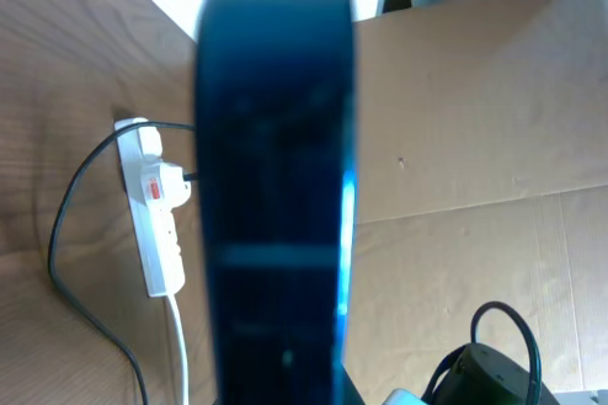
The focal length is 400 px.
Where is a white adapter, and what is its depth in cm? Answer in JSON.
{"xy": [158, 188], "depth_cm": 42.9}
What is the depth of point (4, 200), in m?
0.284
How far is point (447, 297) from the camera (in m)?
0.840
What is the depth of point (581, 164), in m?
0.769
